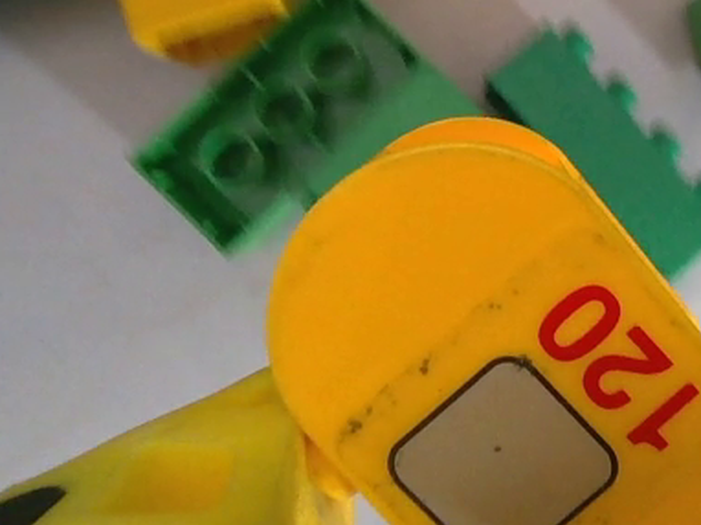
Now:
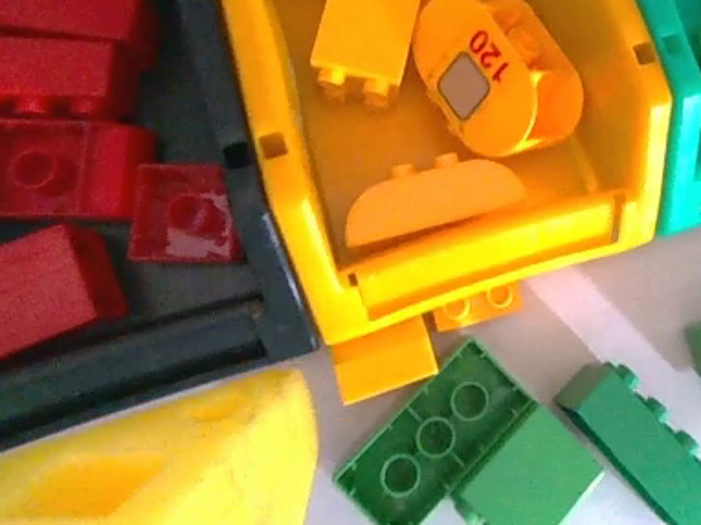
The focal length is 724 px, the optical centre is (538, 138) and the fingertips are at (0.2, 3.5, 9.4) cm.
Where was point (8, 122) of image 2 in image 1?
out of view
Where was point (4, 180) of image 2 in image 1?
out of view
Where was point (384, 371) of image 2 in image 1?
[192, 0]
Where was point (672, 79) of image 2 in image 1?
out of view
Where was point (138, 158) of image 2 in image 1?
out of view
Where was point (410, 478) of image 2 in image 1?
[246, 164]
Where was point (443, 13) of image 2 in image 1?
out of view
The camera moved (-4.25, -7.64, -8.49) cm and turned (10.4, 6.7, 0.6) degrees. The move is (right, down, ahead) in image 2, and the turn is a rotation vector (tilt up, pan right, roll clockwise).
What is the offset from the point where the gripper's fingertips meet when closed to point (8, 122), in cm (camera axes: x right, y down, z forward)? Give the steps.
Same point in image 1: out of view, so can't triangulate
Depth by eye: about 23.0 cm
Right of the camera: about -17.1 cm
Down from the camera: about -0.5 cm
From the fingertips = (right, down, depth) - fingertips = (-17.1, -0.5, 23.0) - (0.2, 3.5, 9.4) = (-17.3, -4.0, 13.6) cm
Between the fingers? no
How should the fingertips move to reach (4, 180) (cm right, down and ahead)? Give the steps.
Same point in image 1: out of view, so can't triangulate
Depth by eye: about 22.9 cm
Right of the camera: about -17.1 cm
Down from the camera: about 1.4 cm
From the fingertips = (right, down, depth) - fingertips = (-17.1, 1.4, 22.9) - (0.2, 3.5, 9.4) = (-17.3, -2.1, 13.5) cm
Between the fingers? no
